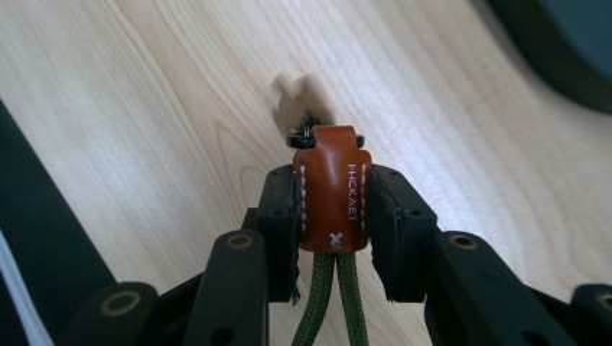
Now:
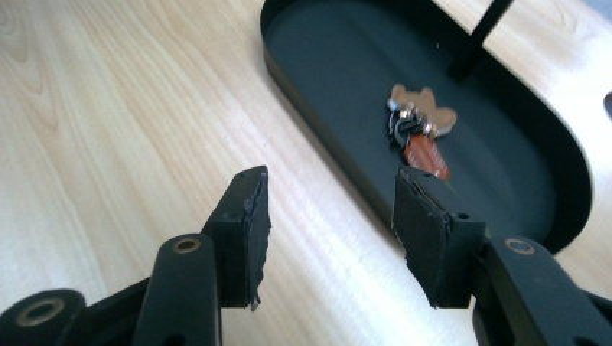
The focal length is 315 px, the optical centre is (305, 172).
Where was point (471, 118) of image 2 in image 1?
out of view
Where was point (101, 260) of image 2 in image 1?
[180, 94]
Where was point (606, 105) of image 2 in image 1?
out of view
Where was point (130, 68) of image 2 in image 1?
out of view
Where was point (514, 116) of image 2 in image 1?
out of view
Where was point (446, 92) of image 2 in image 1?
out of view
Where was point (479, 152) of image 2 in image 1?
out of view
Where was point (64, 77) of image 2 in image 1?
out of view
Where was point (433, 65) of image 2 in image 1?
out of view
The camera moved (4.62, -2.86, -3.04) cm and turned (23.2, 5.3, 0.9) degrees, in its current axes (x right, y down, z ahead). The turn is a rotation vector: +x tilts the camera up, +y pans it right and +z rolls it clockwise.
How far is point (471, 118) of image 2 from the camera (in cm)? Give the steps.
Match in image 1: out of view, so can't triangulate
Estimated depth ~ 26.2 cm
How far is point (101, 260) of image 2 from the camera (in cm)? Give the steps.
Match in image 1: (180, 94)
Lens distortion: small
With the camera's turn undone = (180, 94) rotated by (-23.2, -5.3, -0.9) degrees = (147, 225)
Shift in x = 147 - 101 = 46 px
Pixels from centre = 147 - 305 = -158 px
Depth = (focal length * move right - pixels from centre * move ahead) / shift = (315 * 4.62 - (-158) * (-3.04)) / 46 = (1455.3 - 480.32) / 46 = 974.98 / 46 = 21.2 cm
